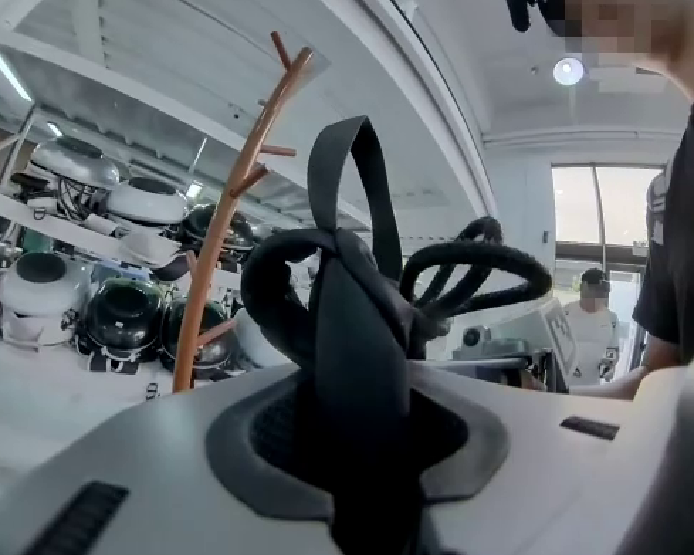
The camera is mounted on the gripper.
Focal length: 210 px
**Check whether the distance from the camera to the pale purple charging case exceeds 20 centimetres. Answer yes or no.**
Pale purple charging case not found.

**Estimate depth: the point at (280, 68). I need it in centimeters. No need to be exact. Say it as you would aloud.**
One hundred eighteen centimetres.

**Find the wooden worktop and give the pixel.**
Not found.

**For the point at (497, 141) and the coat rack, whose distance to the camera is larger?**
The point at (497, 141).

